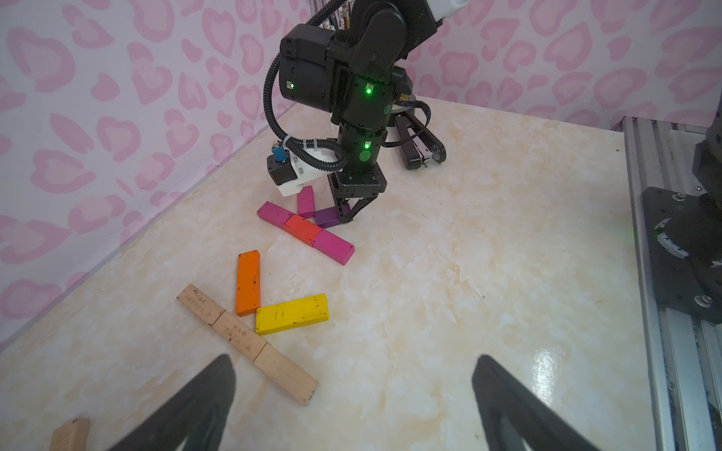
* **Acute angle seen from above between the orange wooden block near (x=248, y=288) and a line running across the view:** 76°
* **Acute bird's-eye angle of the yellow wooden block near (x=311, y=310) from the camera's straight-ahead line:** 84°
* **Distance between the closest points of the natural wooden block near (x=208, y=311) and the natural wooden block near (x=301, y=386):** 3.1 in
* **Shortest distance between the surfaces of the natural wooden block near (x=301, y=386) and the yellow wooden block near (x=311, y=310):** 0.7 in
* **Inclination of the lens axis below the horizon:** 52°
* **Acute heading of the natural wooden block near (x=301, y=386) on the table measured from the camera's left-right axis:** 30°
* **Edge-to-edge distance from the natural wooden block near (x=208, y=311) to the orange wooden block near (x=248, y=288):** 0.7 in
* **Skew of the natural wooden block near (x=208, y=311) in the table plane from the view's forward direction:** 55°
